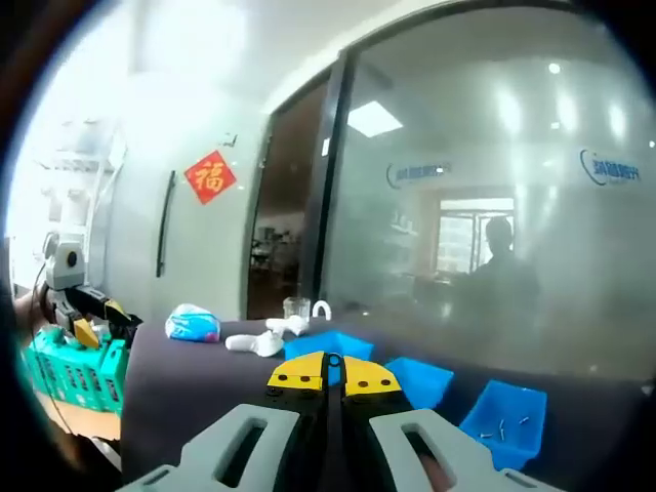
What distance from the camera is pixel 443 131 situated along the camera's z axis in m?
0.545

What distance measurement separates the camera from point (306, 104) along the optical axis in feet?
4.194

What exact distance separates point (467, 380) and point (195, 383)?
0.538 meters

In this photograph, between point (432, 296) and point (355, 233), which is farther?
point (355, 233)

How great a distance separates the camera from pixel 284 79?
1.551 metres

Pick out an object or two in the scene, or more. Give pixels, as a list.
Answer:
- frosted glass wall (492,206)
- green basket (74,373)

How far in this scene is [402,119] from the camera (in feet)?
2.178

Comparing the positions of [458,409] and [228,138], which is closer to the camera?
[458,409]

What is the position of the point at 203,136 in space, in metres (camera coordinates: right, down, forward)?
(-1.092, -0.934, 1.309)

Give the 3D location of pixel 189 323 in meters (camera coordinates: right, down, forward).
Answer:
(-0.360, 0.169, 0.410)

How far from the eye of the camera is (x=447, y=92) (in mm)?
515

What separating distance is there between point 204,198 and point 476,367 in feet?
6.018

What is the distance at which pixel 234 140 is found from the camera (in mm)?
1473

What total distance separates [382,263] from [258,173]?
1.414 m

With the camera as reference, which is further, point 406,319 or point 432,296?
point 406,319

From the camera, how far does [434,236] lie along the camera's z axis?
577mm

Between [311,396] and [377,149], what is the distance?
32.75 inches

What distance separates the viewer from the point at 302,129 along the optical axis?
128.0cm
